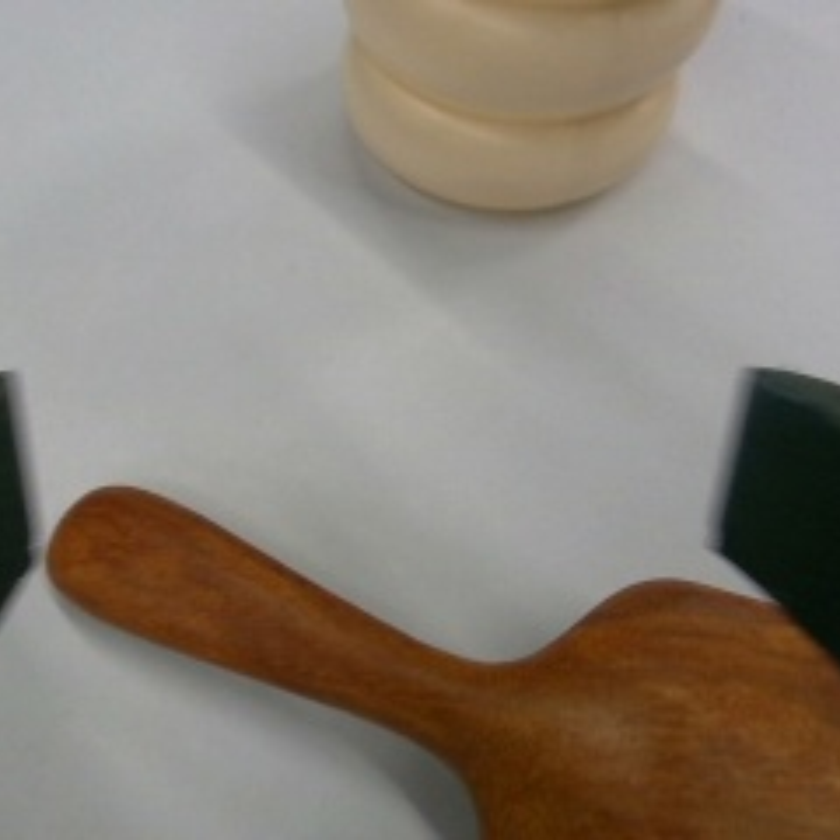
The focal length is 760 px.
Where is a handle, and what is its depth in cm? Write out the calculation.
Position in the image: (148, 565)
Edge pixels: (238, 669), (288, 569)
Size in pixels = √((288 - 238)² + (669 - 569)²) = 112 px
Physical size ≈ 2.2 cm
Distance from the camera = focal length × physical size / size in pixels = 760 × 2.2 / 112 = 14.9 cm
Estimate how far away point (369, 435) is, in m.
0.196
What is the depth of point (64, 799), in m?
0.155
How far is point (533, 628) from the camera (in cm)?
17.0
